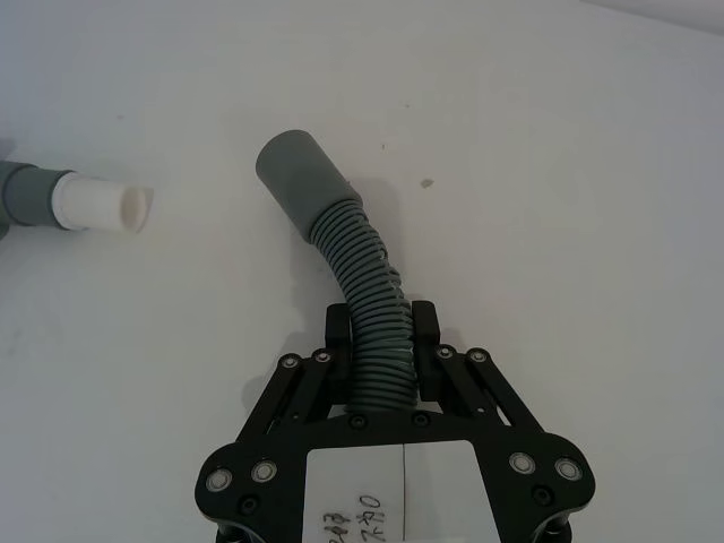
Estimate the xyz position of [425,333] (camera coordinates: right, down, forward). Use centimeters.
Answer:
(2.2, 2.2, 15.7)

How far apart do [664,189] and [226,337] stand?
0.20m

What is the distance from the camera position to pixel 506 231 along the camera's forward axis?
18.6cm

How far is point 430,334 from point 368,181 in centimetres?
7.9

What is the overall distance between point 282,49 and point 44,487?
0.722 ft

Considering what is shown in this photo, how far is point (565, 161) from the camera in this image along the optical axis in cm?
19.5

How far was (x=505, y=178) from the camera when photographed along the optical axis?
0.20m

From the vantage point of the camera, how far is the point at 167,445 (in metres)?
0.16

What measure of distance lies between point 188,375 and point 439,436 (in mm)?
108

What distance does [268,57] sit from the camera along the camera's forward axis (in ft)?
0.76

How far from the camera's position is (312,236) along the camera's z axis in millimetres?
175

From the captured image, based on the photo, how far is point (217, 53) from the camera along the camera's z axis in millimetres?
233

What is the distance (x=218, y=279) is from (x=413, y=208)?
8.9 centimetres

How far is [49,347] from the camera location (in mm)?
179

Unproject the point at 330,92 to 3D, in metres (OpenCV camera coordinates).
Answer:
(-0.017, -0.089, 0.220)

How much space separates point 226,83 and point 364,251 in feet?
0.42

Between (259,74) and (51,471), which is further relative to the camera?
(259,74)

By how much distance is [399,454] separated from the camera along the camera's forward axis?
0.351 feet

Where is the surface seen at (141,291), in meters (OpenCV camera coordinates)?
(-0.094, 0.008, 0.187)
